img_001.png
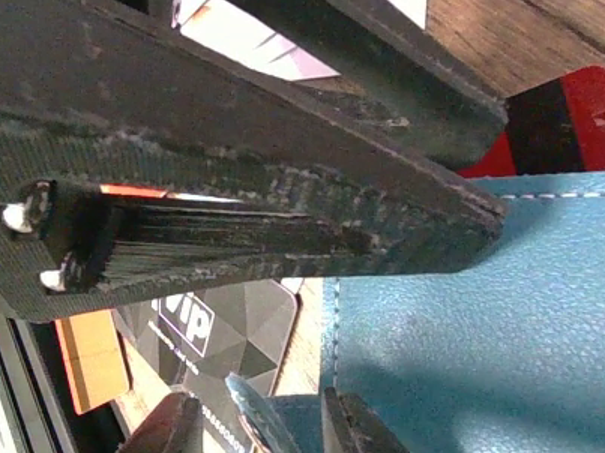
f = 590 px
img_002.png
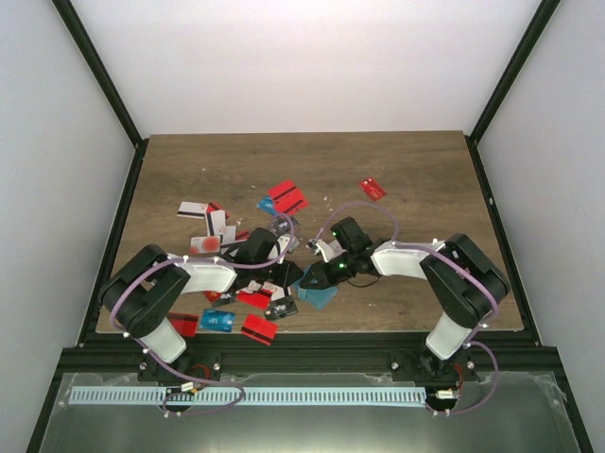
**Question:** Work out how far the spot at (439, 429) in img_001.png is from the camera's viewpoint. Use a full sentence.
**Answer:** The distance between the camera and the spot at (439, 429) in img_001.png comes out to 95 millimeters.

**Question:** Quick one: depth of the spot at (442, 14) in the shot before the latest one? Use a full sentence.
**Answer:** The range from the camera to the spot at (442, 14) in the shot before the latest one is 114 millimeters.

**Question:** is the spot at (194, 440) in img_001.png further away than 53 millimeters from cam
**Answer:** Yes.

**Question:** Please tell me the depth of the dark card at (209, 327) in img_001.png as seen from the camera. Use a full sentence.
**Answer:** Looking through the camera, the dark card at (209, 327) in img_001.png is about 167 millimeters away.

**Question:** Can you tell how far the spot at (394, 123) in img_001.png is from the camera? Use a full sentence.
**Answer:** The z-distance from the camera to the spot at (394, 123) in img_001.png is 98 millimeters.

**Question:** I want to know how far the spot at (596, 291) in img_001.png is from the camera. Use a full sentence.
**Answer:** From where the picture was taken, the spot at (596, 291) in img_001.png is about 80 millimeters away.

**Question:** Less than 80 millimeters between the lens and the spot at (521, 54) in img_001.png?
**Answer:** No.

